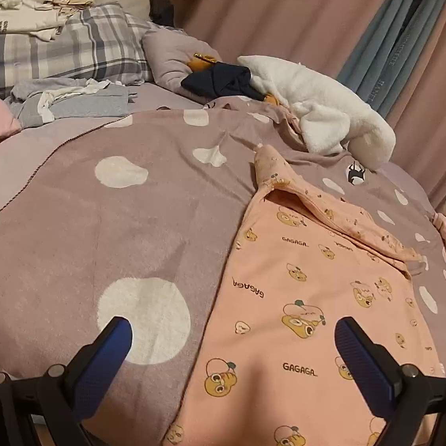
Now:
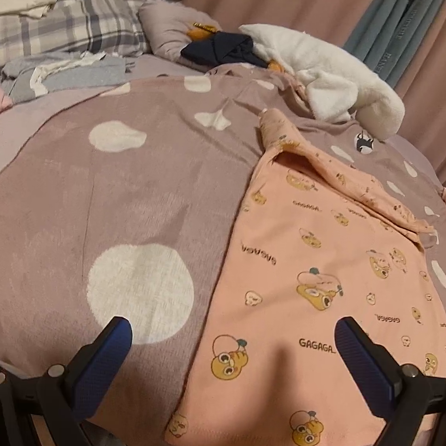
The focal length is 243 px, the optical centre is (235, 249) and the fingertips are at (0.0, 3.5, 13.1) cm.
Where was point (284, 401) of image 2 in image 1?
[269, 417]
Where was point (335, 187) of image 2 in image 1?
[324, 222]
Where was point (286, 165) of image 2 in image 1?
[277, 202]
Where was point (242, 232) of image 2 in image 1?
[234, 268]
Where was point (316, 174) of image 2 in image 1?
[305, 210]
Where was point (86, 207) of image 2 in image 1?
[94, 240]
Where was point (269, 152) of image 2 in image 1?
[262, 190]
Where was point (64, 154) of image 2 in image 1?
[72, 186]
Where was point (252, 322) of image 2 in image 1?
[241, 347]
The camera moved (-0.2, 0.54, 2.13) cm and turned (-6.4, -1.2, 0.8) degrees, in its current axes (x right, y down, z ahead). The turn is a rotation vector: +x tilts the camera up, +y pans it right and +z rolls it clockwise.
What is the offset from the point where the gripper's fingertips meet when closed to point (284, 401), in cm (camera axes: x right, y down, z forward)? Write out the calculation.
In image 1: (269, 417)
Lens distortion: too large to triangulate
Depth by eye ≈ 11.6 cm
Right of the camera ≈ 2.8 cm
Down from the camera ≈ 8.5 cm
From the fingertips = (right, down, depth) - fingertips = (2.8, 8.5, 11.6) - (0.0, 3.5, 13.1) = (2.8, 5.0, -1.5) cm
Between the fingers? no
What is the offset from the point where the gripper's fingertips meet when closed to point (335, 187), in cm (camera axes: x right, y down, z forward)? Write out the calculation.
In image 1: (324, 222)
Lens distortion: too large to triangulate
Depth by eye ≈ 29.5 cm
Right of the camera ≈ 13.3 cm
Down from the camera ≈ -8.3 cm
From the fingertips = (right, down, depth) - fingertips = (13.3, -8.3, 29.5) - (0.0, 3.5, 13.1) = (13.3, -11.8, 16.4) cm
Between the fingers? no
